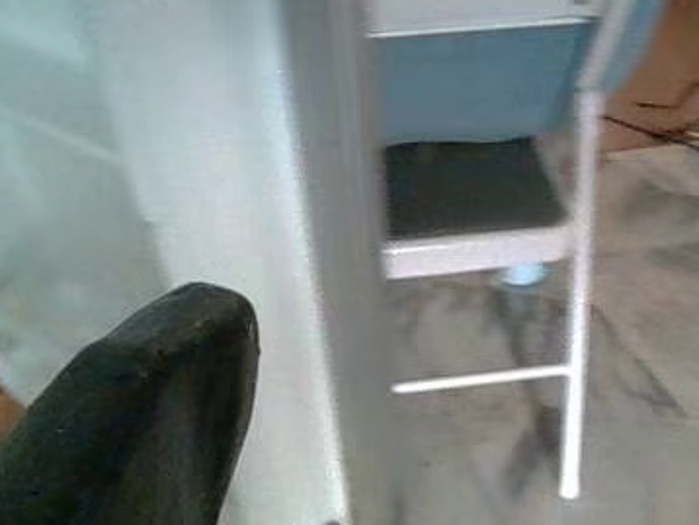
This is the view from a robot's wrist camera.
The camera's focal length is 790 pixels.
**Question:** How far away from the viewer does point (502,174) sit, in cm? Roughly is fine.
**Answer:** Maybe 81 centimeters.

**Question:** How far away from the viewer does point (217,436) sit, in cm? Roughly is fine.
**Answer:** Maybe 9 centimeters.

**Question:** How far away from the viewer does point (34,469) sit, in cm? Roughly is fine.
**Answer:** Maybe 6 centimeters.

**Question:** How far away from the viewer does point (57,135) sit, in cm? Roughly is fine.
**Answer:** Maybe 46 centimeters.

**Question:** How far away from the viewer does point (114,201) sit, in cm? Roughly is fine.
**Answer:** Maybe 43 centimeters.

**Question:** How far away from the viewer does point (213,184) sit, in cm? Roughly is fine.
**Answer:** Maybe 41 centimeters.

